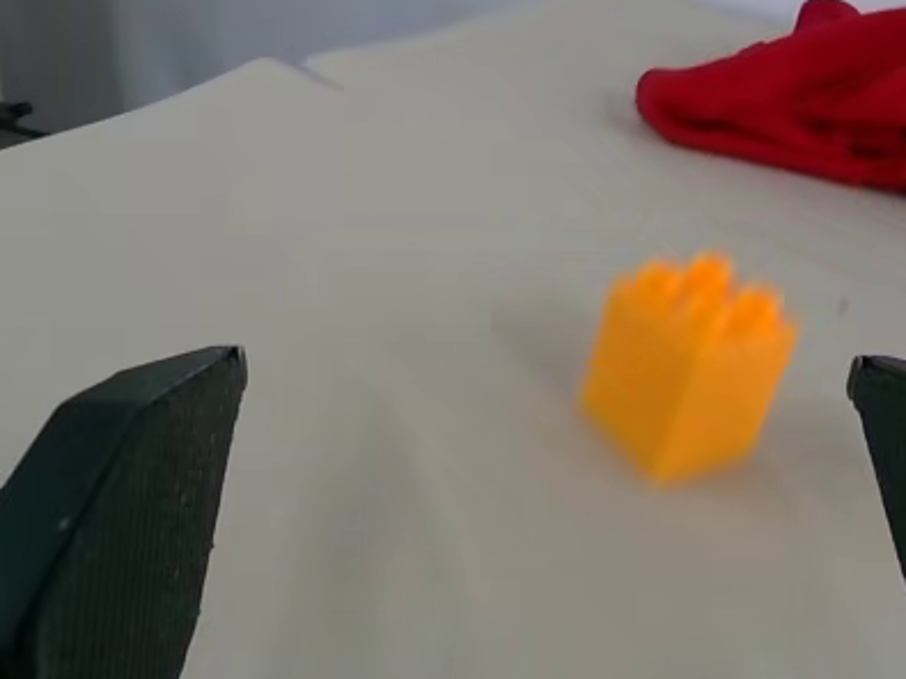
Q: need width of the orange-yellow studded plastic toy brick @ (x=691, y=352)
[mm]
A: 44
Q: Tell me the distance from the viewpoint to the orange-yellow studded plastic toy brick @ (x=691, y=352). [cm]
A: 21
